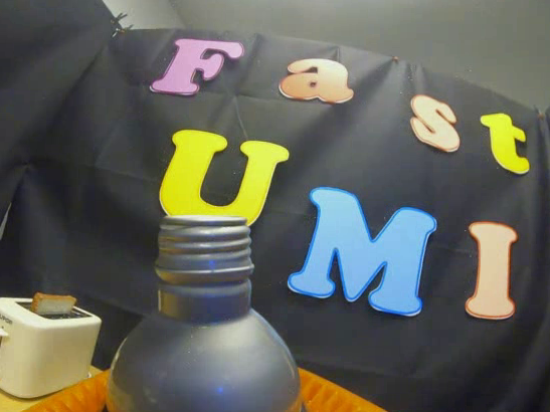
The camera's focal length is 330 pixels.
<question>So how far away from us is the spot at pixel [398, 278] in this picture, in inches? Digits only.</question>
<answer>27.9</answer>
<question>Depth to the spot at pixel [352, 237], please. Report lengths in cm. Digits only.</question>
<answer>75.0</answer>
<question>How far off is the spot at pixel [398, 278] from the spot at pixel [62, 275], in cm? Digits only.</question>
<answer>83.6</answer>
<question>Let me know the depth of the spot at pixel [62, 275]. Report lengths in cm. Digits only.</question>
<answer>70.5</answer>
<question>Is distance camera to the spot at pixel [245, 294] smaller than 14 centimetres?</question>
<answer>yes</answer>
